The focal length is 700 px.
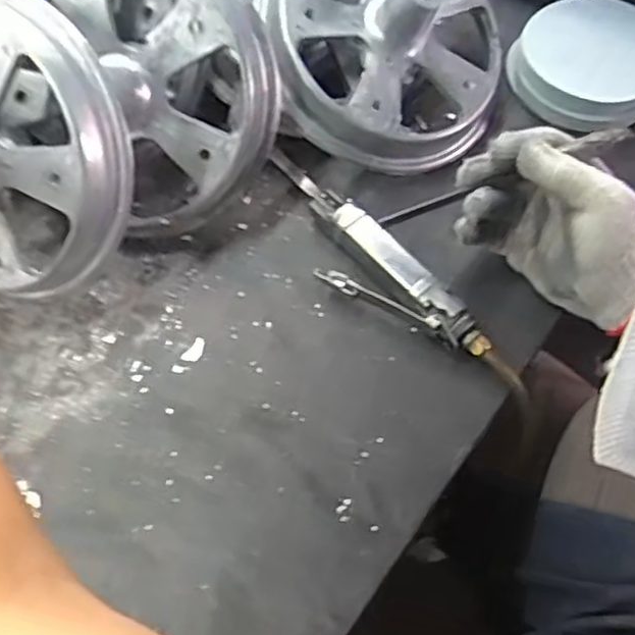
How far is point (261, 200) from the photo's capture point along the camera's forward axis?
1.845 feet

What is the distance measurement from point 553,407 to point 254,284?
28.2cm

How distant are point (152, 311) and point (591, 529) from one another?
0.373 meters

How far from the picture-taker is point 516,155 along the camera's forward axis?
0.464m

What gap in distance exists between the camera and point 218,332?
51.5 centimetres

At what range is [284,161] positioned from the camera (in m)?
0.554

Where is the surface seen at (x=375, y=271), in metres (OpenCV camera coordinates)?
(0.043, -0.034, 0.516)

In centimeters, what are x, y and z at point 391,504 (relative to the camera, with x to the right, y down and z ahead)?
(4.9, 12.2, 46.0)

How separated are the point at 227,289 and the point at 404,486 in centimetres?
19.4

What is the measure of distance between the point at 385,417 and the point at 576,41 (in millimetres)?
333

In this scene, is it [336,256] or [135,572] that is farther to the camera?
[336,256]

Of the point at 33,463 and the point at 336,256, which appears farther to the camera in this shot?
the point at 336,256

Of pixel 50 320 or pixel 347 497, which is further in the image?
pixel 50 320

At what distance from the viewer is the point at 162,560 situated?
1.471ft

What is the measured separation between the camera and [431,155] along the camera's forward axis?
21.28 inches

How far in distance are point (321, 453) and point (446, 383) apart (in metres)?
0.101

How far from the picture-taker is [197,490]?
1.534ft

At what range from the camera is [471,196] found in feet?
1.532

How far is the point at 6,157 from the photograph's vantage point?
45.4 cm

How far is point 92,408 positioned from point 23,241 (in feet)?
0.522

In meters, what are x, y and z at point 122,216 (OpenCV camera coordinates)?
(-0.131, -0.068, 0.469)
